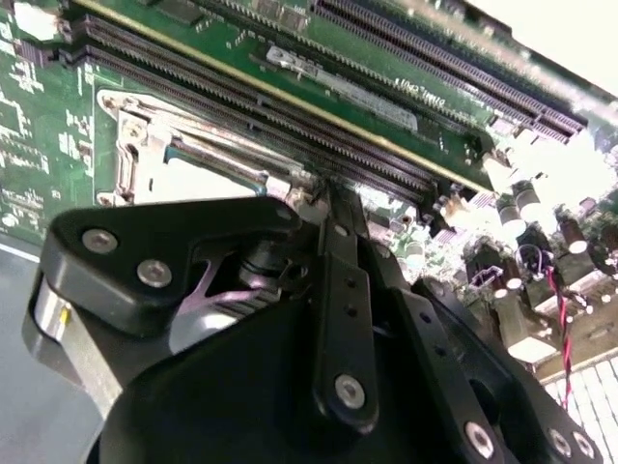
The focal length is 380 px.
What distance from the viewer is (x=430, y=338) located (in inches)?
3.34

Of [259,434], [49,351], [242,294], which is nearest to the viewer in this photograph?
[259,434]

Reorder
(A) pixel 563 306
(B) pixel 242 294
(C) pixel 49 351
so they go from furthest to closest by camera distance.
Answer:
1. (A) pixel 563 306
2. (B) pixel 242 294
3. (C) pixel 49 351

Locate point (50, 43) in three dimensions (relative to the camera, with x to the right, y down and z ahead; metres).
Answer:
(-0.080, -0.058, 0.118)

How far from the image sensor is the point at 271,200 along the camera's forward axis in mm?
115

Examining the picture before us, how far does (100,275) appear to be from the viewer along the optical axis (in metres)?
0.067

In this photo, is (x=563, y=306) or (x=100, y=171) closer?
(x=563, y=306)

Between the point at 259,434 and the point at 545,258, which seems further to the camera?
the point at 545,258

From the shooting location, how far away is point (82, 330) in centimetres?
6.9

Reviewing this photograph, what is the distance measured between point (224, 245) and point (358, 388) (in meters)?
0.048

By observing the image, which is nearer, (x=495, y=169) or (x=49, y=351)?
(x=49, y=351)

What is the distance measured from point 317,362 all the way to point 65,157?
161mm

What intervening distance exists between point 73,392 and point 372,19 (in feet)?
0.688

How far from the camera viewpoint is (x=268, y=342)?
74mm

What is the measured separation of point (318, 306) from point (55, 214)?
0.180 metres

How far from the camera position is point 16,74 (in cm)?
14.4

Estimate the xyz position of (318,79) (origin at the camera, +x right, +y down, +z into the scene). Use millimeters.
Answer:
(3, -42, 107)

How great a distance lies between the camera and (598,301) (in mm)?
155

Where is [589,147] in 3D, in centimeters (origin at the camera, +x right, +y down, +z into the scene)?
(9.5, -2.8, 12.8)

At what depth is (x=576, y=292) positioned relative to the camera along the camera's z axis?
0.155m

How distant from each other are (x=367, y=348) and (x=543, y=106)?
0.299 ft

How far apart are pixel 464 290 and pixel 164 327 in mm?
154

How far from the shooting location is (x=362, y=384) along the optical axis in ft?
0.213
